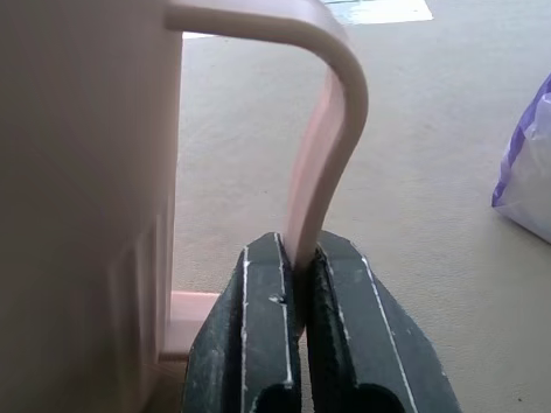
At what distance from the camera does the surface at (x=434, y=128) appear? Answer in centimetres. 17.4 centimetres
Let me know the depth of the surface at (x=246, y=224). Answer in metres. 0.145 metres
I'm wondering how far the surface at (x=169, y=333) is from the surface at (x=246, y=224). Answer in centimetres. 5.4 centimetres
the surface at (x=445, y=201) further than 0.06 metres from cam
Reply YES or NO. YES
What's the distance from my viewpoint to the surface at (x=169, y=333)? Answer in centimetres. 9.8 centimetres
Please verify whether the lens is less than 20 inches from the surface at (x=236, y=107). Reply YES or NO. YES
